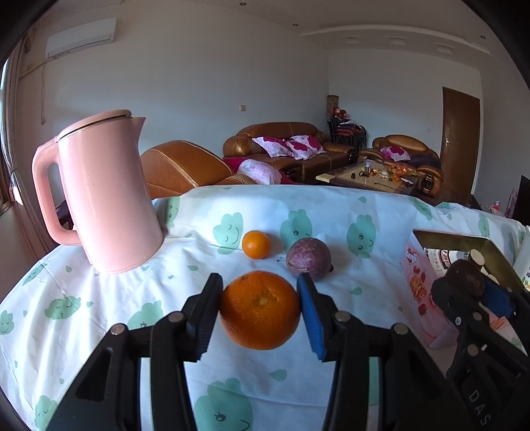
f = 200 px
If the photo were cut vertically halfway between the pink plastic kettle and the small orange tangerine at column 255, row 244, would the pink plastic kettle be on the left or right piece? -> left
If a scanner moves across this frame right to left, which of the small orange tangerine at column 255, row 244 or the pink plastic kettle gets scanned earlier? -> the small orange tangerine
